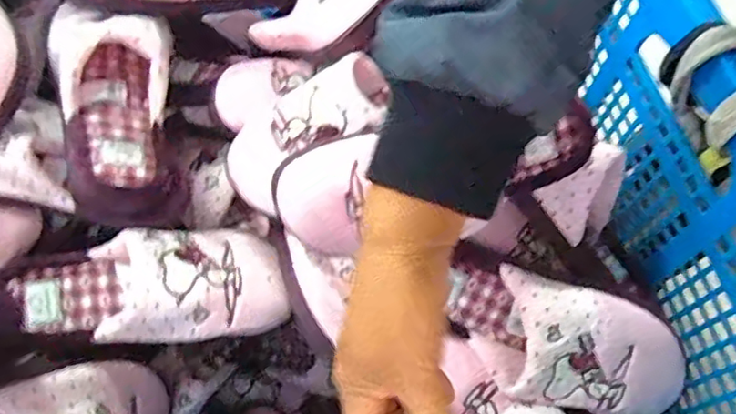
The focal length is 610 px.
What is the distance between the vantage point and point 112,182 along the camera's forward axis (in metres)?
0.463

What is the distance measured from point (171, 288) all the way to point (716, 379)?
0.424 meters

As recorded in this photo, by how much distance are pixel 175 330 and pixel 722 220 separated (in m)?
0.416

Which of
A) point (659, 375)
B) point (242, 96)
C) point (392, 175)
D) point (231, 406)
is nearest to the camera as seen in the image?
point (392, 175)

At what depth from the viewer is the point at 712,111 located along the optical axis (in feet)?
1.446

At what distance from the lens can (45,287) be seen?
0.474 m

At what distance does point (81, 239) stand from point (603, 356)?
1.464ft

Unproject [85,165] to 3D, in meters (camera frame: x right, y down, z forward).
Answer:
(-0.219, -0.032, 0.463)

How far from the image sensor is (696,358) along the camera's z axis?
0.491 meters

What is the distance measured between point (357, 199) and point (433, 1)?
0.172 m

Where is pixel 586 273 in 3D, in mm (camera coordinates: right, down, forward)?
(183, 56, 517)

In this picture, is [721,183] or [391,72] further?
[721,183]

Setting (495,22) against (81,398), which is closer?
(495,22)

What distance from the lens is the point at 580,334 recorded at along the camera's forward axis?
1.504 ft

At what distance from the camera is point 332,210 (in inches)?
17.56

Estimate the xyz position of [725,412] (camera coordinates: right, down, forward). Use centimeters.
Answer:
(27.0, 15.5, 46.7)

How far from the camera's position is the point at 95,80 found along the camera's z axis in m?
0.503

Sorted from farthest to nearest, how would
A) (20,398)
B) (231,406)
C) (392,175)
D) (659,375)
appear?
(231,406) > (659,375) > (20,398) > (392,175)

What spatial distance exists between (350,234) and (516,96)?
18.9 centimetres

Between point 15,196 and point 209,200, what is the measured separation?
15.9 cm

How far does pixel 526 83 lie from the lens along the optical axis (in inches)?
11.75

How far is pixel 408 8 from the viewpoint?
30.9cm

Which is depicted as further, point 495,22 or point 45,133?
point 45,133
